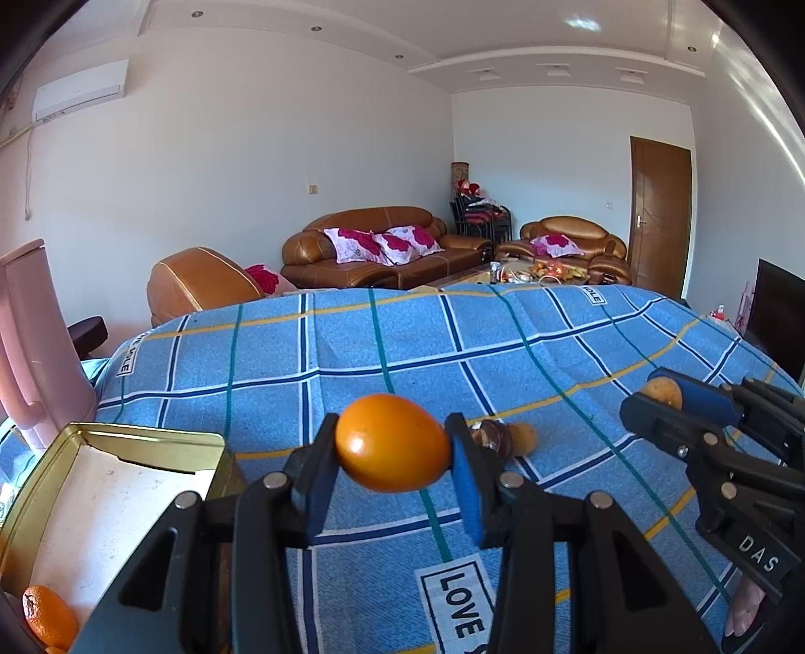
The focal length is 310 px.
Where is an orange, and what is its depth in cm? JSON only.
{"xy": [392, 445], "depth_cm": 9.3}
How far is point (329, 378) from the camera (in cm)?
28.0
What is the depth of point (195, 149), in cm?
162.3
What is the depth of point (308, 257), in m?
2.334
